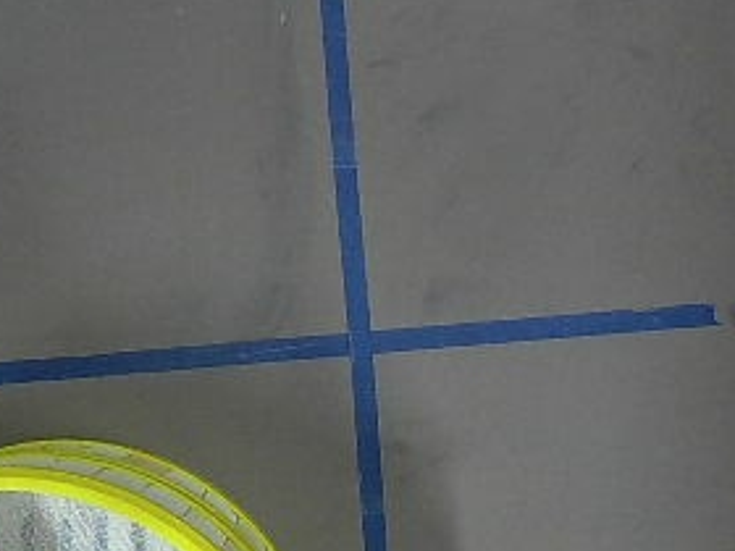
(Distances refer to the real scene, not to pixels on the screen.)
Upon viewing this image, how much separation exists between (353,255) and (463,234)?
0.049 meters

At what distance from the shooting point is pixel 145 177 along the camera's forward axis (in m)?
0.533

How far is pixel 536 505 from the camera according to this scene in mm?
532

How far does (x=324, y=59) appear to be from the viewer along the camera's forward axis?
21.12 inches

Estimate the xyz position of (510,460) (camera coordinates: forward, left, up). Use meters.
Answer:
(0.532, -0.063, -0.082)

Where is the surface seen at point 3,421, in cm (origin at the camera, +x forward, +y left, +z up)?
(52.7, 16.1, -6.4)

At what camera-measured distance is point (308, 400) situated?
0.531m

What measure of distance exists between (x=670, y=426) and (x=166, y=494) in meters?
0.226

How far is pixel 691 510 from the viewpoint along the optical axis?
534 millimetres

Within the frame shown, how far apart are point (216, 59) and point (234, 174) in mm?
51

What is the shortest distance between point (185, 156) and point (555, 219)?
16.4cm

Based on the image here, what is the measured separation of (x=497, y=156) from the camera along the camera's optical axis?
537 millimetres

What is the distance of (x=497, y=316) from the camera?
53.4 cm

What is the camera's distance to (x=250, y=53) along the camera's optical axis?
1.758 feet

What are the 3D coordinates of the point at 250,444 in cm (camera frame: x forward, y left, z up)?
(52.9, 5.2, -7.5)

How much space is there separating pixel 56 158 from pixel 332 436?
17.2 centimetres

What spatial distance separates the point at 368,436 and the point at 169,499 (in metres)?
0.115

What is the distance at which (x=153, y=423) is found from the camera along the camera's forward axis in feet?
1.734
